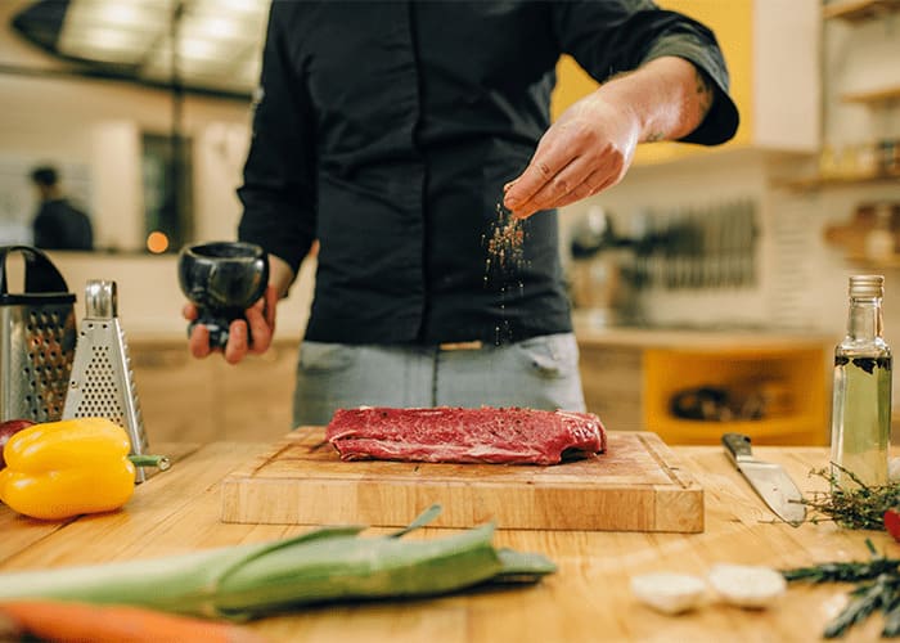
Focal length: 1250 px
| range to the raw steak at 464,435 | 1.27 metres |
| the metal cheese grater at 104,369 camera distance | 1.28 metres |
| the glass bottle at 863,389 camera distance | 1.16 metres |
| direct distance the kitchen knife at 766,480–the metal cheese grater at 104,369 | 0.68 metres |
| distance camera to the kitchen knife at 766,480 | 1.24 metres |
| the black ceramic cup at 221,283 range from camera | 1.40 metres |
| lens-to-point 314,59 distance | 1.65 metres |
